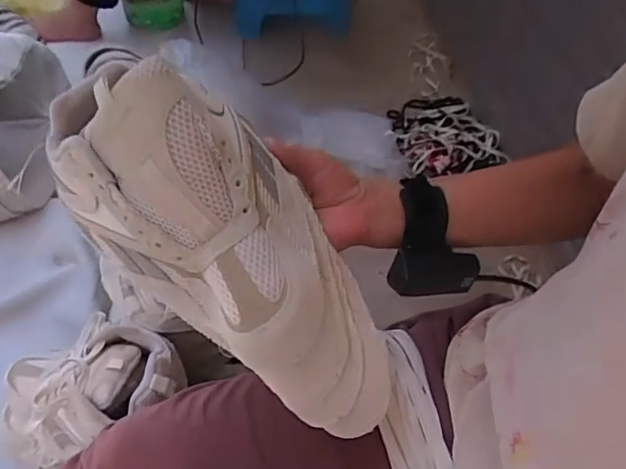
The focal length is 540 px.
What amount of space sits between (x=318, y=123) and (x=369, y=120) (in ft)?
0.384

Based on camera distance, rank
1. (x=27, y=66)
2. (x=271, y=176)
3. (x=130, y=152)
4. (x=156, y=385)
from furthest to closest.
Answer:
(x=27, y=66) > (x=156, y=385) > (x=271, y=176) > (x=130, y=152)

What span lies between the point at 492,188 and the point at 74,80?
1.357 metres

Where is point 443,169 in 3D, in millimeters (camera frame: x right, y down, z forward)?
(285, -142, 1170)

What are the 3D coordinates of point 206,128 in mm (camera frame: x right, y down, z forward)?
(-59, -59, 299)

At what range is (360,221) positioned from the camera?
0.436 meters

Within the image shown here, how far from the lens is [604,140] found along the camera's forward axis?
0.361 m

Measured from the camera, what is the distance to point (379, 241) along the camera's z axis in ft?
1.449

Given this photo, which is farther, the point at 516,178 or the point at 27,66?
the point at 27,66

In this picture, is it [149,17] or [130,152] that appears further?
[149,17]

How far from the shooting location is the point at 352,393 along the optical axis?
35.0cm

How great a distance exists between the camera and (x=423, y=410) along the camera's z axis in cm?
43.0

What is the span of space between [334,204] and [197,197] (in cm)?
14.9

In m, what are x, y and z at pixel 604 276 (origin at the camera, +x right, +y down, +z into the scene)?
(0.168, 0.024, 0.308)

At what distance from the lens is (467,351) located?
43.7 centimetres

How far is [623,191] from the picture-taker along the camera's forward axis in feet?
1.078

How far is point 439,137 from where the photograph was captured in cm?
123.7

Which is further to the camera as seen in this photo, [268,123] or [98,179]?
[268,123]

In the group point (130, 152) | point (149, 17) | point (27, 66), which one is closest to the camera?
point (130, 152)

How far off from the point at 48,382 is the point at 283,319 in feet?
1.315

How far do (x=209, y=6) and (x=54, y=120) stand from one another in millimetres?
1401

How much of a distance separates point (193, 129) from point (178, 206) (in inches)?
1.79

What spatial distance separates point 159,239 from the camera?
31.8cm
